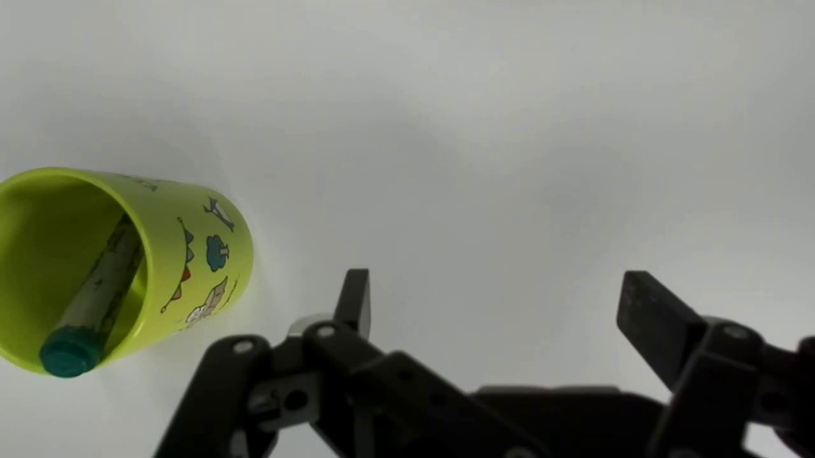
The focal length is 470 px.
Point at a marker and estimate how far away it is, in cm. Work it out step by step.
Location: (101, 292)
Endpoints: (79, 289), (118, 313)
Size in pixels = √((118 − 79)² + (313 − 289)²) = 46 px
Actual size ≈ 1.8 cm
Depth = focal length × actual size ÷ size in pixels = 470 × 1.8 ÷ 46 = 18.4 cm
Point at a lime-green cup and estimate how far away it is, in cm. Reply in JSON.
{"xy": [197, 254], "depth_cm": 22.0}
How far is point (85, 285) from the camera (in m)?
0.202
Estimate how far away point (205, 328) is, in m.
0.289
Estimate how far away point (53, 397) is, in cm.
30.2
